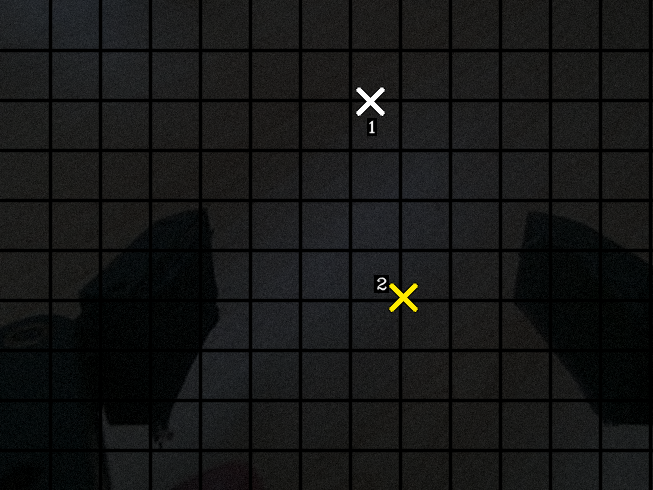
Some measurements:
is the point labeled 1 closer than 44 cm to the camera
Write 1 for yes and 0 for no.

1

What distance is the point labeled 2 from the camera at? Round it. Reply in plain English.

The point labeled 2 sits about 17 cm away.

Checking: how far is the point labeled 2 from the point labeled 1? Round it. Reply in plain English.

10 cm or so.

